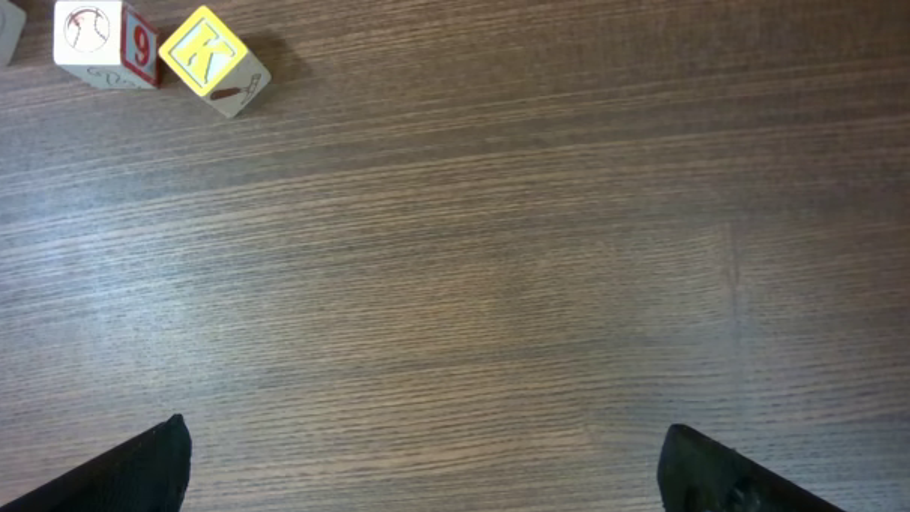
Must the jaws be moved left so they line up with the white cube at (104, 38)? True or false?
True.
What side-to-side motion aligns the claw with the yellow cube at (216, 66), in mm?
92 left
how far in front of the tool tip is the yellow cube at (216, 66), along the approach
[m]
0.156
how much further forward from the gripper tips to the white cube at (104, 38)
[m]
0.164
